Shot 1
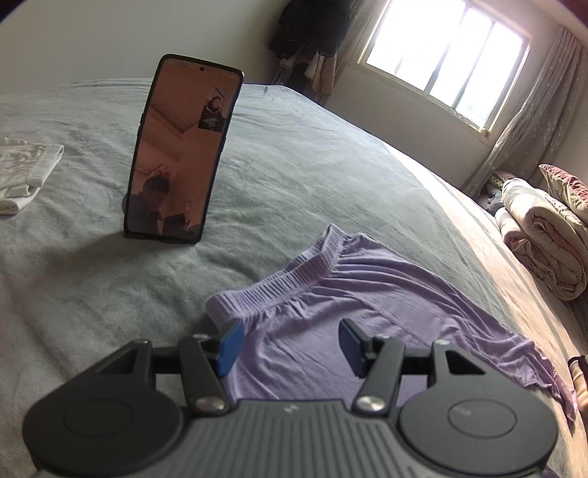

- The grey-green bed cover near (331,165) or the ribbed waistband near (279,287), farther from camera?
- The grey-green bed cover.
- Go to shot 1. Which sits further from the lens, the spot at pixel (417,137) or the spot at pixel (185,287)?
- The spot at pixel (417,137).
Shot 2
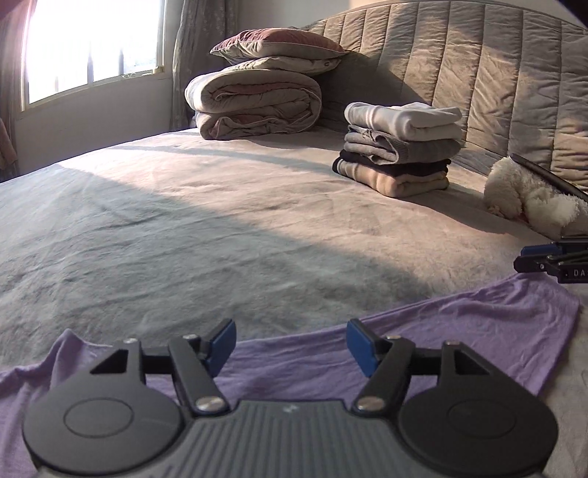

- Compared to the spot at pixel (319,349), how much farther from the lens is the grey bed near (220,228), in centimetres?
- 15.4 centimeters.
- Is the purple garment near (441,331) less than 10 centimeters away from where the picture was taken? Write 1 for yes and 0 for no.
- 0
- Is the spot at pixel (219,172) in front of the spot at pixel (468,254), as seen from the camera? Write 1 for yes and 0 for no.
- 0
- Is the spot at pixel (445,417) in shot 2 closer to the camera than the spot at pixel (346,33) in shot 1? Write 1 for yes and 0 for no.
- 1
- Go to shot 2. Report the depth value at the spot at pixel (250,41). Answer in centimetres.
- 85.8 centimeters.
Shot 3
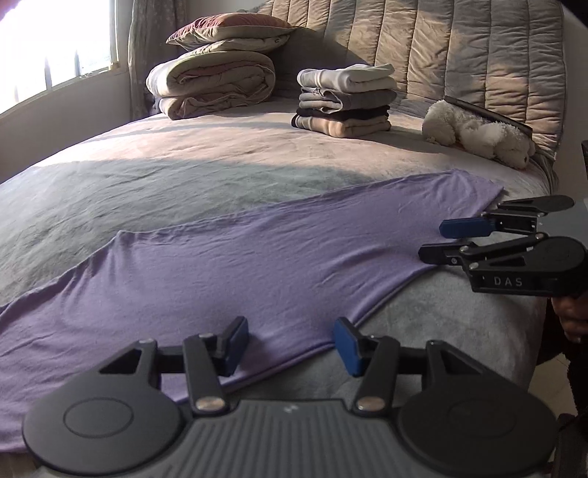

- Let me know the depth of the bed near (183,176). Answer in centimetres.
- 38.6 centimeters.
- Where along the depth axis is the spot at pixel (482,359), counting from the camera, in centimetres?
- 12.9 centimeters.
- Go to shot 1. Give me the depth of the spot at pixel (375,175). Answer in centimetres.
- 68.6 centimeters.
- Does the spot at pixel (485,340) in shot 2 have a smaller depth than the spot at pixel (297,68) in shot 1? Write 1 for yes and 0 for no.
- 1
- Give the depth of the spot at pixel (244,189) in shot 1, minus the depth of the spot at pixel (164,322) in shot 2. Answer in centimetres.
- 14.9 centimeters.
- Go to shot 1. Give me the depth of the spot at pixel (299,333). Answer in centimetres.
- 20.4 centimeters.
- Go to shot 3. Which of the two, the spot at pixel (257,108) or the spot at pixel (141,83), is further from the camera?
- The spot at pixel (141,83).
